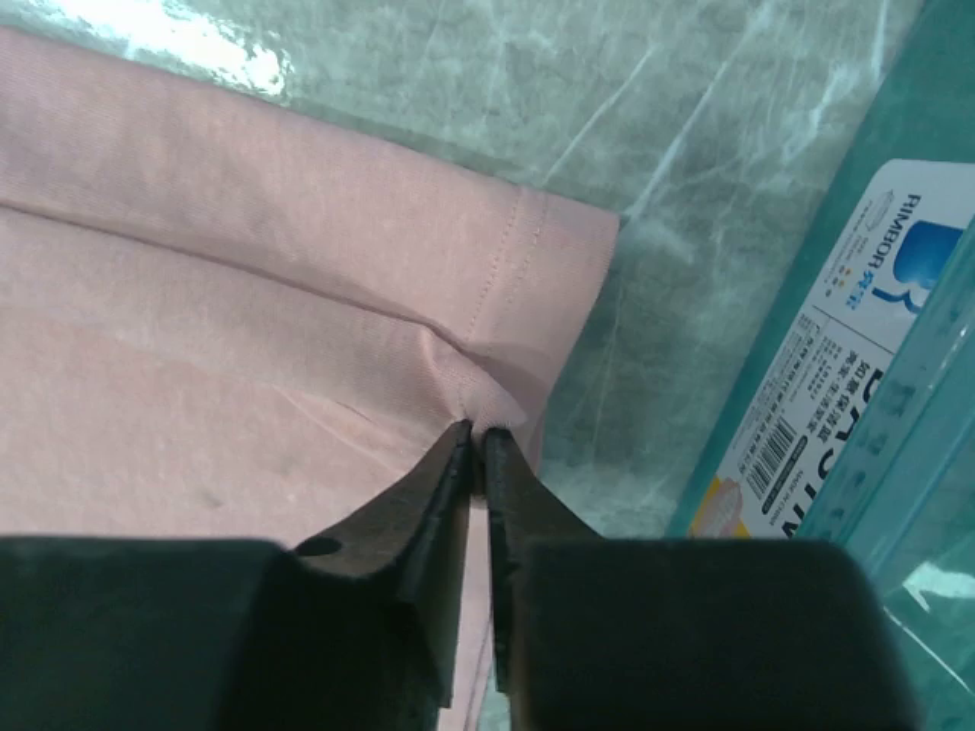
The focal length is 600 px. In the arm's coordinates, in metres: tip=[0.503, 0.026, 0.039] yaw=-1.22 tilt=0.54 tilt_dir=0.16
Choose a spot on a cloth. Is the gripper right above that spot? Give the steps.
Cloth: pixel (259, 297)
Spot straight below the gripper: (475, 417)
Offset right in the picture ≈ -0.054 m
Offset up in the picture ≈ 0.031 m
Picture right, in the arm's axes = (cos(yaw), sin(yaw)) = (cos(-1.22), sin(-1.22)) = (0.344, -0.939)
Picture up, in the arm's axes = (-sin(yaw), cos(yaw)) = (0.939, 0.344)
Move = offset right × picture right + offset up × picture up = -0.054 × (0.344, -0.939) + 0.031 × (0.939, 0.344) = (0.011, 0.061) m
Goal = tip + move = (0.503, 0.026) + (0.011, 0.061) = (0.514, 0.087) m
Length of the move = √(0.011² + 0.061²) = 0.062 m
Lined up (within 0.02 m)? 0.062 ≥ 0.02, so no
